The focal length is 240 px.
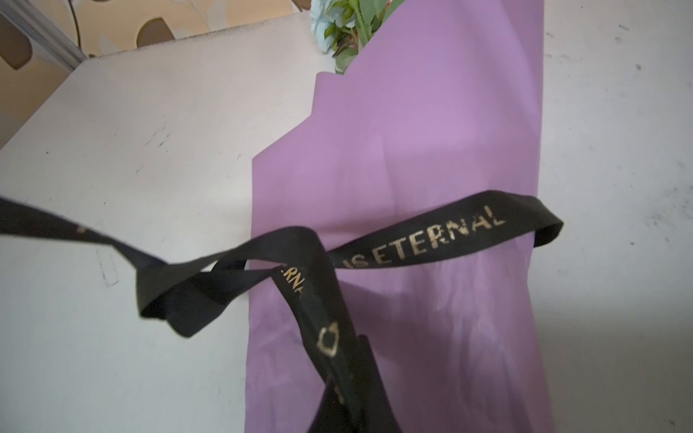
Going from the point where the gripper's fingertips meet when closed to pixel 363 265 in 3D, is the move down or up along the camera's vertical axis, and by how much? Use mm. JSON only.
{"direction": "up", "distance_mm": 22}

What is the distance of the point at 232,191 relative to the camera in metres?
0.255

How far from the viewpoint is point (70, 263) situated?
0.810 feet

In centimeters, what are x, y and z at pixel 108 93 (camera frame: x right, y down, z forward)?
(-42.0, -18.6, 41.3)

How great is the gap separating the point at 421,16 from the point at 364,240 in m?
0.162

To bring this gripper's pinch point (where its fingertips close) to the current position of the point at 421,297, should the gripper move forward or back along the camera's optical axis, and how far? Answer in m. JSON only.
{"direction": "forward", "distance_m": 0.029}

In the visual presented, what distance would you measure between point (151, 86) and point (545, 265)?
0.568 m

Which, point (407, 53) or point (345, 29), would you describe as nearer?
point (407, 53)

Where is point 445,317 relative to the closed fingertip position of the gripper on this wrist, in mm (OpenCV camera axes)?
(43, -4, 19)

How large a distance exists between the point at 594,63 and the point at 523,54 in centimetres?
15.5

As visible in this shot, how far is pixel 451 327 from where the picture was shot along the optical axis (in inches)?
4.38

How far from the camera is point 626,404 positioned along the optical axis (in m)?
0.131

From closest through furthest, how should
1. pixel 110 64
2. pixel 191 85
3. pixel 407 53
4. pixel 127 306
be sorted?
1. pixel 407 53
2. pixel 127 306
3. pixel 191 85
4. pixel 110 64

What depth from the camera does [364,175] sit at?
167mm

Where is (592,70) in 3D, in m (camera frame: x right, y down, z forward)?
(0.242, -0.133, 0.247)

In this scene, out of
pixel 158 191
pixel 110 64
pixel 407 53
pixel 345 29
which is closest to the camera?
pixel 407 53

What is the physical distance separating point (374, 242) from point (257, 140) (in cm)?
22.1

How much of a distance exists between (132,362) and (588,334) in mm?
321

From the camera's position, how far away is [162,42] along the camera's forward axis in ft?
1.666

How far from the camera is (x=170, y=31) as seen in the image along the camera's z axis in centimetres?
49.2

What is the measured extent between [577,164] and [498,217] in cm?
14.6

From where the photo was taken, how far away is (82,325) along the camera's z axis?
0.692ft

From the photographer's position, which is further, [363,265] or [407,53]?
[407,53]

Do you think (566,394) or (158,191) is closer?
(566,394)

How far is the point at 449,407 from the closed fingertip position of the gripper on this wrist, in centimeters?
5.1

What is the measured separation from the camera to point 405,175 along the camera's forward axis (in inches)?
5.80

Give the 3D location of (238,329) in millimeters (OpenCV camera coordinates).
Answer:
(-89, 85, 186)
